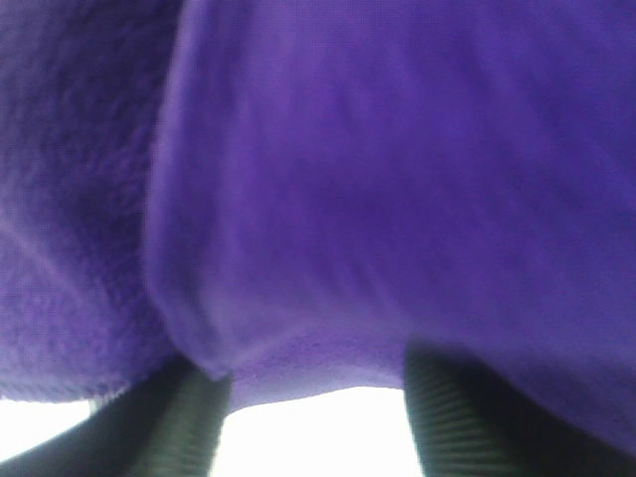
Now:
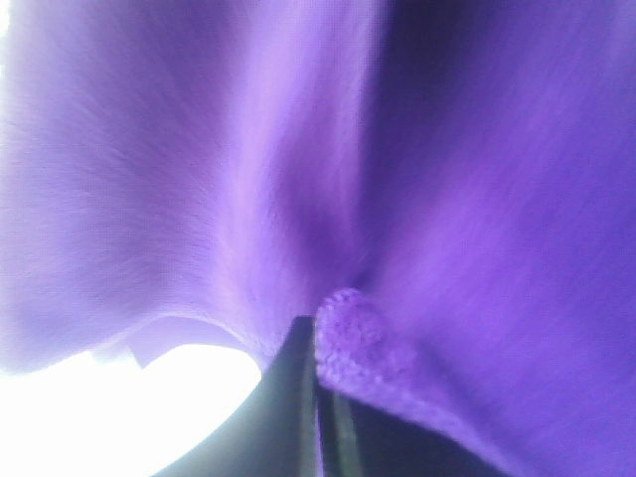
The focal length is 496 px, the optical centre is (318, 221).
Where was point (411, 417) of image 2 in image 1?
on the gripper
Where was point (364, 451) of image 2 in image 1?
on the gripper
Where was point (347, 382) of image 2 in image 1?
moved
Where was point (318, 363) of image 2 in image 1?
moved
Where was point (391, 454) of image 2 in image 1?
on the gripper
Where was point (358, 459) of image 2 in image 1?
on the gripper
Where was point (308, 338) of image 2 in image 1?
on the gripper
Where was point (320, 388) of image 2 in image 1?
on the gripper
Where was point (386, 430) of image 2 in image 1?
on the gripper
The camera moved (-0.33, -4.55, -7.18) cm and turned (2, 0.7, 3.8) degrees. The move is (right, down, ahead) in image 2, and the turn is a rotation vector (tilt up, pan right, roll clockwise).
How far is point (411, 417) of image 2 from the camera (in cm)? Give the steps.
Same point in image 1: it moves with the camera, so can't triangulate
Depth ≈ 7.6 cm
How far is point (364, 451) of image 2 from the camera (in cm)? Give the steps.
Same point in image 1: it moves with the camera, so can't triangulate
Depth ≈ 6.5 cm
